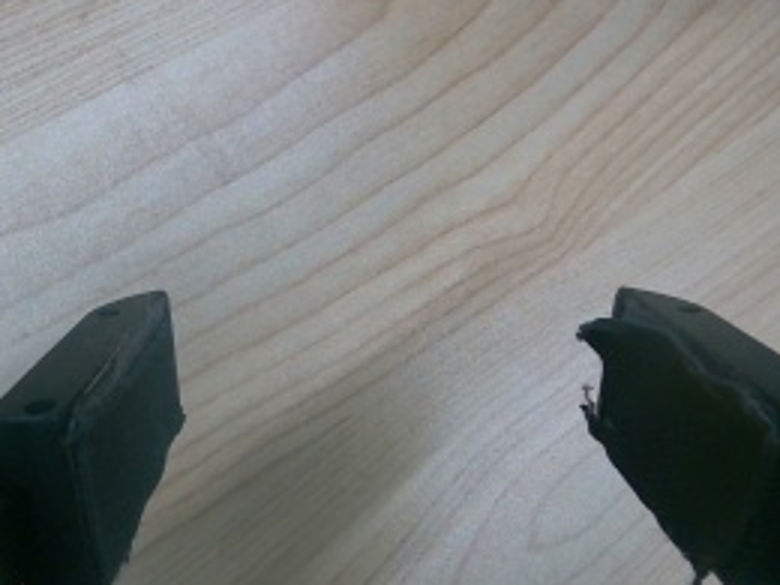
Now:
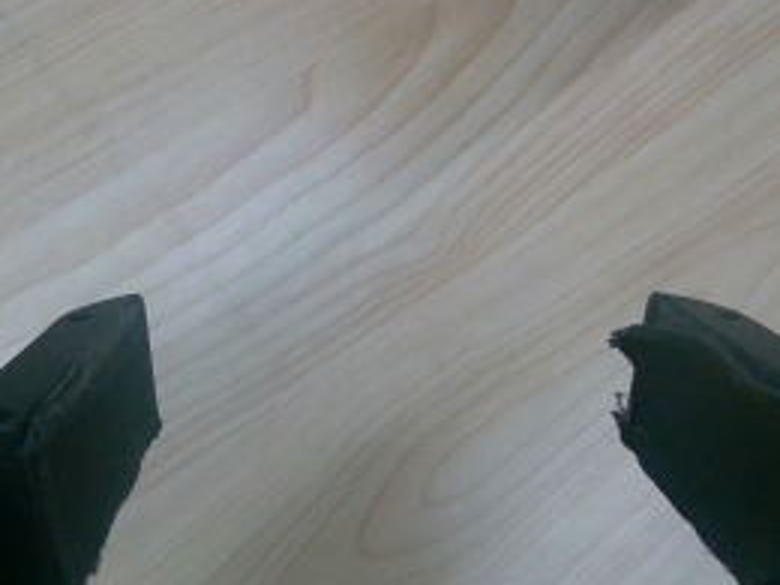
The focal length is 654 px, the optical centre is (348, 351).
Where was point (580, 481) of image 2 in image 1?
hidden
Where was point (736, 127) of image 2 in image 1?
out of view
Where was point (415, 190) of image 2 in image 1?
[519, 140]
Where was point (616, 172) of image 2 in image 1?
[746, 141]
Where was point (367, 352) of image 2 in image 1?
[463, 348]
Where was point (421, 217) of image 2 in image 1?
[527, 176]
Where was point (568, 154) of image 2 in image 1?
[694, 112]
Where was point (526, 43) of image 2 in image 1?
out of view
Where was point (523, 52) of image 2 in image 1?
out of view
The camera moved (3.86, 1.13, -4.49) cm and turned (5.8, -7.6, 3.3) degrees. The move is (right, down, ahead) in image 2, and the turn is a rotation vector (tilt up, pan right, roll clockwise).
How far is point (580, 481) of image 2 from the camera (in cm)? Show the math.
Same point in image 1: hidden, so can't triangulate
Estimated depth ~ 17.4 cm
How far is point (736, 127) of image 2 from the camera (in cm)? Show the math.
Same point in image 1: out of view, so can't triangulate
Estimated depth ~ 21.2 cm
